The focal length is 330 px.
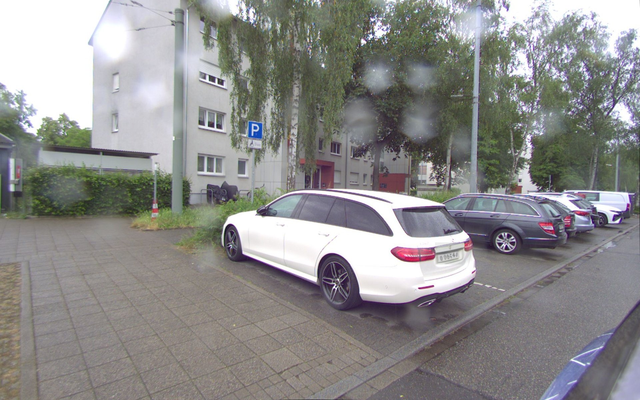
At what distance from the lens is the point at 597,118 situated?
29228mm

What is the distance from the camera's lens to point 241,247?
6.21 meters

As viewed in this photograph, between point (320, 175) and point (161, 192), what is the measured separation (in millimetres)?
14011

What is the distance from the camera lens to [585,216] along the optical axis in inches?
446

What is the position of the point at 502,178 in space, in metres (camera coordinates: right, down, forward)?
(27.62, -2.55, 48.84)

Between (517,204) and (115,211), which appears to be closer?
(517,204)

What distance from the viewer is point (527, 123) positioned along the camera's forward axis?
2662 cm

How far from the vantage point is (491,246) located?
9.02 meters

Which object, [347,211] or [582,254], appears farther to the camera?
[582,254]

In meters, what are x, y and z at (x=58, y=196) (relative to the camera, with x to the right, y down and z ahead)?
(-8.53, 0.00, 10.95)

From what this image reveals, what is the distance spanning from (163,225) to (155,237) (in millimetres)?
1360

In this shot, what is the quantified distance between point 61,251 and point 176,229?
3.25 metres

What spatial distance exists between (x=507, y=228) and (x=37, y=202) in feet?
45.7

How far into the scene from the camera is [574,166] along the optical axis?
58973 millimetres

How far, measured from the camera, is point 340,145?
108ft

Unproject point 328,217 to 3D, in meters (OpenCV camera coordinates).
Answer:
(0.17, 0.28, 4.57)

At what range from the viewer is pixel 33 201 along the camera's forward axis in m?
10.6

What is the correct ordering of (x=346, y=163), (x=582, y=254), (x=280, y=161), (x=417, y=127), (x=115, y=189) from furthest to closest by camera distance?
1. (x=346, y=163)
2. (x=417, y=127)
3. (x=280, y=161)
4. (x=115, y=189)
5. (x=582, y=254)

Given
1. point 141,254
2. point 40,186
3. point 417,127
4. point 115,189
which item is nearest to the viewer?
point 141,254

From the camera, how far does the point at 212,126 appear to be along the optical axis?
2238cm

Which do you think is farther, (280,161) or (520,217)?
(280,161)

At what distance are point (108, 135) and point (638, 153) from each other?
137 ft

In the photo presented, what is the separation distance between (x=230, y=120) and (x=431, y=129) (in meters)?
16.0
